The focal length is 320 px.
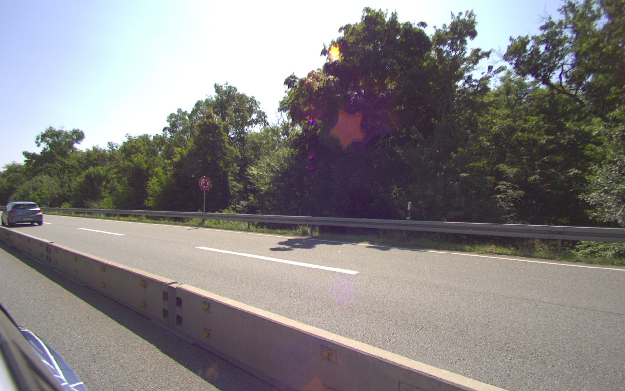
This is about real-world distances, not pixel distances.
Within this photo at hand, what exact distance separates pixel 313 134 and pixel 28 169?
8619 cm

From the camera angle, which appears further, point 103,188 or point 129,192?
point 103,188

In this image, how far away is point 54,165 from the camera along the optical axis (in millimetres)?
67810

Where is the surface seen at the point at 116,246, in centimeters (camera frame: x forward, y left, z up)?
(1071, 632, -168)

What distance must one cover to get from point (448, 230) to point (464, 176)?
5323 millimetres

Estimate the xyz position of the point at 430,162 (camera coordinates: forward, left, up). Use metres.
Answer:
(14.16, -5.36, 1.34)

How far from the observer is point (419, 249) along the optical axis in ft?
31.2

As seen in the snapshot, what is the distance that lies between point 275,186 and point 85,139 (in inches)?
3077

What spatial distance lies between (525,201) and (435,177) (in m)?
10.0

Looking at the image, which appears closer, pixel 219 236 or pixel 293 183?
pixel 219 236

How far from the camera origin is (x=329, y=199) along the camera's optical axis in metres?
18.0

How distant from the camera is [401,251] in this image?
9.18 meters

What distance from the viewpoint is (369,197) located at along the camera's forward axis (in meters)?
17.4

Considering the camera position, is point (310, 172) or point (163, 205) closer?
point (310, 172)

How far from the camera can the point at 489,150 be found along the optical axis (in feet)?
78.3

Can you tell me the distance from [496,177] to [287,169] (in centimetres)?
1495

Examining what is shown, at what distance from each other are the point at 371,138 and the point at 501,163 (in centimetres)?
1158

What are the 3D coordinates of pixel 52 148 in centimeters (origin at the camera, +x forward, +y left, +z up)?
(7327, 5760, 1003)

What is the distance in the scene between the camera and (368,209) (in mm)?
17151

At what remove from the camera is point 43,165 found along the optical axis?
69392 millimetres

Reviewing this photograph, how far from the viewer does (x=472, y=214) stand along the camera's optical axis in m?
12.8

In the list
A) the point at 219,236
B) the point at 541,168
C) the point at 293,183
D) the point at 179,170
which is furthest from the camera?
the point at 179,170

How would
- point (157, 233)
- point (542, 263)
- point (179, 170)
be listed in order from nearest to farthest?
point (542, 263), point (157, 233), point (179, 170)
